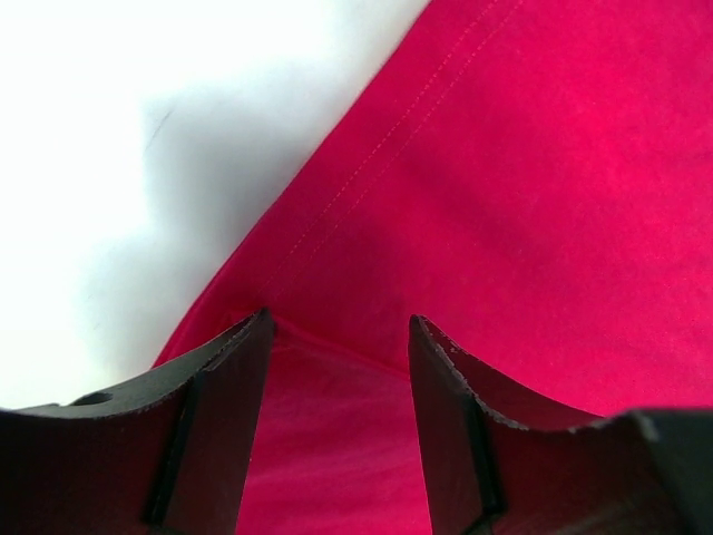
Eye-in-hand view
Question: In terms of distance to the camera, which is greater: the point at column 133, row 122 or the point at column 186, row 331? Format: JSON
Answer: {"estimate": "point at column 186, row 331"}

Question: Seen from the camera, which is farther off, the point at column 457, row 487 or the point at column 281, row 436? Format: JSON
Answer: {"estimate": "point at column 281, row 436"}

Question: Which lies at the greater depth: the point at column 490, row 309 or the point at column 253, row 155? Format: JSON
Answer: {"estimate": "point at column 490, row 309"}

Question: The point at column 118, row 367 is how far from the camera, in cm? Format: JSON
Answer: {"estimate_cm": 14.8}

